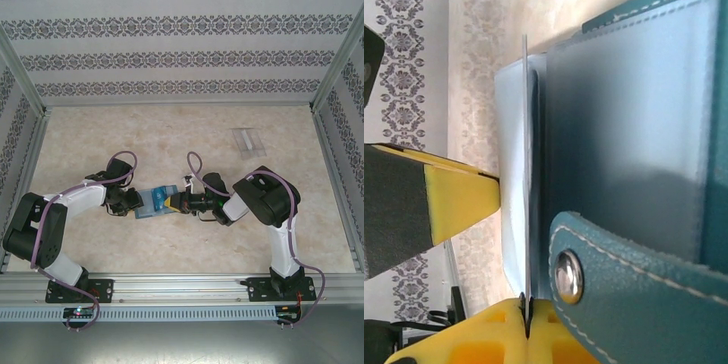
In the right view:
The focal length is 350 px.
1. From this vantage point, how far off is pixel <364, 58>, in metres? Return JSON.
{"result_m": 0.178}
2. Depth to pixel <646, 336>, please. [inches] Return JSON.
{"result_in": 1.9}
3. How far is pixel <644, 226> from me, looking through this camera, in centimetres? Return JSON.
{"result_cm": 6.5}
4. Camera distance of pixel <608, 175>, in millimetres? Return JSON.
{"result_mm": 75}
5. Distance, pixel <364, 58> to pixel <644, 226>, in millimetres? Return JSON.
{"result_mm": 174}
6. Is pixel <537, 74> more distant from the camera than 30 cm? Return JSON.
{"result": false}
